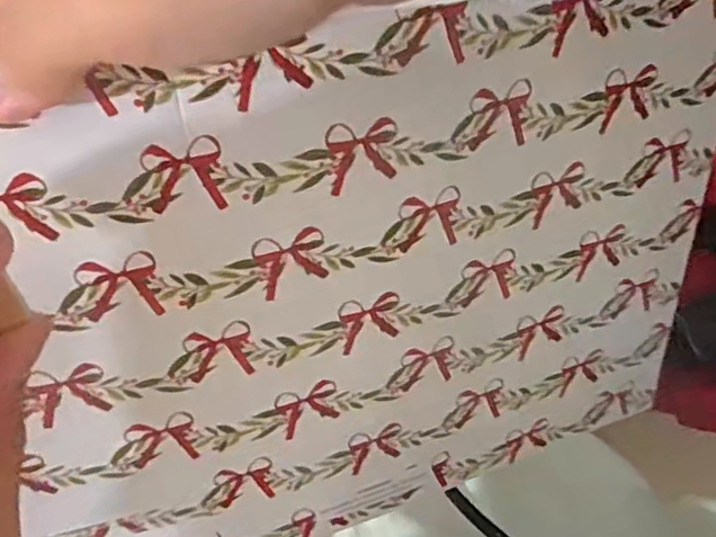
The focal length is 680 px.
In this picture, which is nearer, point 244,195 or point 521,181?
point 244,195

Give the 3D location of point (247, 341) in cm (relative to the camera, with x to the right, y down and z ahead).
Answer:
(-3.1, 2.1, 19.0)

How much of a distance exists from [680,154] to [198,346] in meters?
0.166

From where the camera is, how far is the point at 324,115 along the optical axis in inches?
6.58

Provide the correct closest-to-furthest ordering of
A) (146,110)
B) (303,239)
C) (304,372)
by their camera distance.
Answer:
(146,110), (303,239), (304,372)

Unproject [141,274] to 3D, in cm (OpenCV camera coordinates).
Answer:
(-5.5, 0.2, 17.0)

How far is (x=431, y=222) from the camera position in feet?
0.642

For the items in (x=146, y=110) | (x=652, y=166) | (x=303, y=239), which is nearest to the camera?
(x=146, y=110)

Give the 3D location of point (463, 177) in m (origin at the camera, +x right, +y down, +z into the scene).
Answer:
(0.029, -0.025, 0.193)

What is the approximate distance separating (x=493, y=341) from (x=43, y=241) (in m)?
0.144

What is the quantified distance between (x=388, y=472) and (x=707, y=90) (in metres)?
0.163

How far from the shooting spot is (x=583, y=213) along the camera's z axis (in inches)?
8.67

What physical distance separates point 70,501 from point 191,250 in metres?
0.087

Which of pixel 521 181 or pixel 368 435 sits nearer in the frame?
pixel 521 181

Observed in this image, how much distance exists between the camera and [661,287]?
10.03 inches

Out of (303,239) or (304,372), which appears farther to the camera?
(304,372)

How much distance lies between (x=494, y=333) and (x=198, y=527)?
0.117 m

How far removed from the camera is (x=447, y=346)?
0.726 feet

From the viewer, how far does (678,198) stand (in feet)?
0.776

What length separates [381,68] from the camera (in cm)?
16.7

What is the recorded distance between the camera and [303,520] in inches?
9.15

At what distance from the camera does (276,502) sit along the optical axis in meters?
0.223

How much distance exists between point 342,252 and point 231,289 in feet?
0.105
